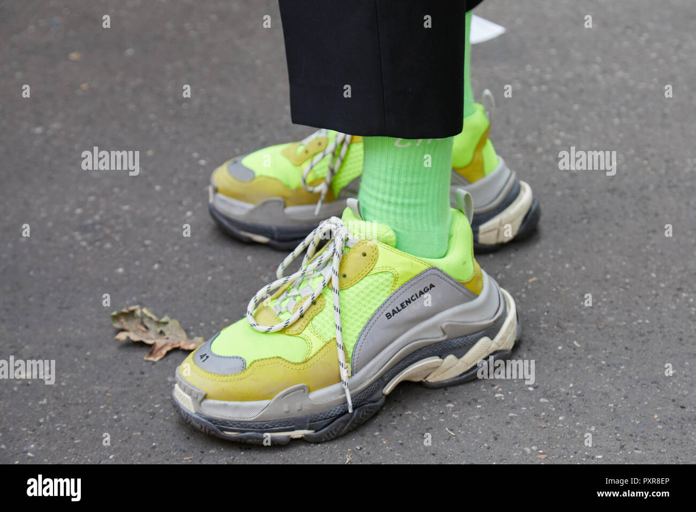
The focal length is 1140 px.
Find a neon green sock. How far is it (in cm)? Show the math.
Position in the image: (408, 191)
Edges: (392, 138), (431, 256)
Apparent size = sqrt((431 - 392)^2 + (256 - 138)^2) = 124 px
Real size: about 10.2 cm
Distance = focal length * real size / apparent size = 1140 * 10.2 / 124 = 93.8 cm
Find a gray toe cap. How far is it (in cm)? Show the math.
Position in the image: (218, 360)
Edges: (195, 352), (243, 370)
Apparent size = sqrt((243 - 195)^2 + (370 - 352)^2) = 51 px
Real size: about 4.1 cm
Distance = focal length * real size / apparent size = 1140 * 4.1 / 51 = 91.6 cm
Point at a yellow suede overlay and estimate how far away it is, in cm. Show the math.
Position in the image: (266, 377)
Edges: (188, 381), (338, 367)
Apparent size = sqrt((338 - 188)^2 + (381 - 367)^2) = 151 px
Real size: about 11.9 cm
Distance = focal length * real size / apparent size = 1140 * 11.9 / 151 = 89.8 cm
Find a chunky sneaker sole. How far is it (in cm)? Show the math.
Position in the image: (372, 382)
Edges: (208, 433), (517, 321)
Apparent size = sqrt((517 - 208)^2 + (433 - 321)^2) = 329 px
Real size: about 26.9 cm
Distance = focal length * real size / apparent size = 1140 * 26.9 / 329 = 93.2 cm
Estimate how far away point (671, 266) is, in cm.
113.3
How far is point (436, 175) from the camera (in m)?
0.926
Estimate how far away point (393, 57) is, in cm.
86.1
